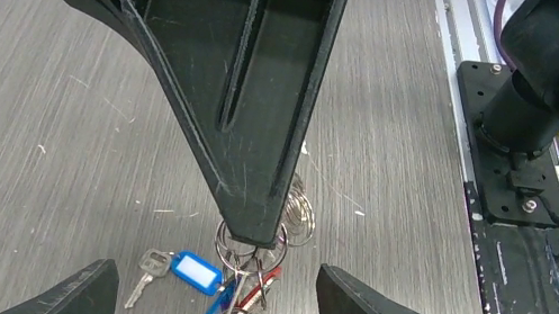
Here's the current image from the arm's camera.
In a left-right mirrored copy of this photo, which side shows the blue-tagged key seen at [190, 268], right or left?
(A) left
(B) right
=> (B)
If horizontal pixel positions are counted from the image's left edge, is the bare key seen at [155, 263]'s value smaller or larger than the gripper's?
(A) larger
(B) smaller
=> (B)
